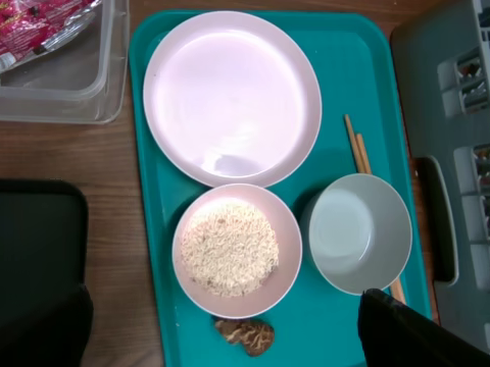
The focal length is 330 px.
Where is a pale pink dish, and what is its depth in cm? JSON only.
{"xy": [233, 93], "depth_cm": 35.5}
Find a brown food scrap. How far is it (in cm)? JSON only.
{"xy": [251, 332], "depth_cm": 31.3}
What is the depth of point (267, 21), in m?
0.37
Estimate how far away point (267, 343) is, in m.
0.32
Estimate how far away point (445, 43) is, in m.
0.36
